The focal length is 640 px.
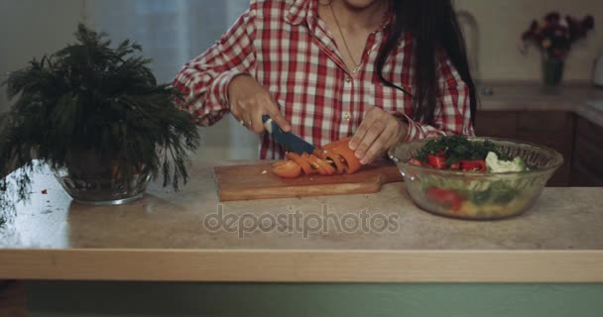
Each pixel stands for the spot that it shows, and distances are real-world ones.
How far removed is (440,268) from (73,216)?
0.61 m

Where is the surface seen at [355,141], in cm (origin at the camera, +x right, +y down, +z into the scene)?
(12, -4, 137)

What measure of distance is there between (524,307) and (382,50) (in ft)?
2.76

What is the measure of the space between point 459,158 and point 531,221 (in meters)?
0.16

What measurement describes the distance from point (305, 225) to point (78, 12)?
8.08 feet

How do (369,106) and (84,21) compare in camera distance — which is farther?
(84,21)

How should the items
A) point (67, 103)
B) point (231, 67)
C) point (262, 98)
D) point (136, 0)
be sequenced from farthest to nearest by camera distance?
point (136, 0) > point (231, 67) > point (262, 98) > point (67, 103)

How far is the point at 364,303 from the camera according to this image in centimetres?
104

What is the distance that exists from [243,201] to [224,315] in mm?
228

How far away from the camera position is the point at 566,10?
304 cm

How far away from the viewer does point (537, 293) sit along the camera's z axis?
3.32ft

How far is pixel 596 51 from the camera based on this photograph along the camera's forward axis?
3104 mm

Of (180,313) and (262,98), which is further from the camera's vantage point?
(262,98)

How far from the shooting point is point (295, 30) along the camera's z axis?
172 cm

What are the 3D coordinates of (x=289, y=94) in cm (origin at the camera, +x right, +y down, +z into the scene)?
(-3, -17, 174)

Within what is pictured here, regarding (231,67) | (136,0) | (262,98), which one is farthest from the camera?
(136,0)

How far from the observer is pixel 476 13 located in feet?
10.1

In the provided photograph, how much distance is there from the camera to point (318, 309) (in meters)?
1.04

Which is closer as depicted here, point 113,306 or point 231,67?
point 113,306

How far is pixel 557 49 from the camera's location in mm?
2998

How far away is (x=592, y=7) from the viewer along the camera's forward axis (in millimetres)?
3037

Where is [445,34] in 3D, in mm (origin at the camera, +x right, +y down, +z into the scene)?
(366, -316, 1627)

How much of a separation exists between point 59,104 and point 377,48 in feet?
2.99
